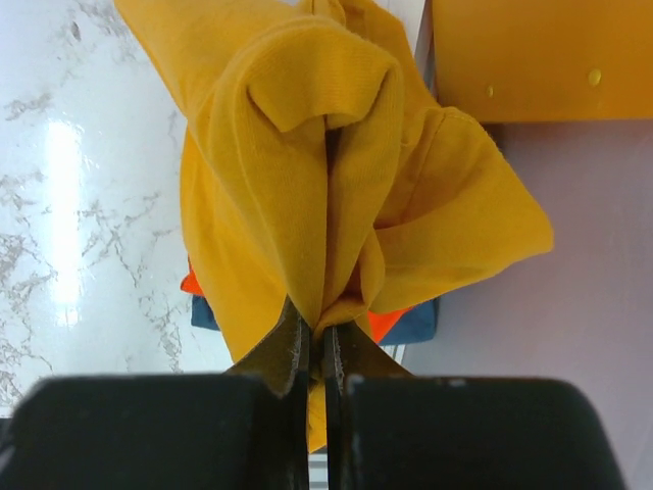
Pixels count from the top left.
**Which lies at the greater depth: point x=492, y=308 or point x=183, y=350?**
Point x=183, y=350.

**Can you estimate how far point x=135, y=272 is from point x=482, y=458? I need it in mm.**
386mm.

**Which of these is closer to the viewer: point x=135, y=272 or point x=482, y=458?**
Point x=482, y=458.

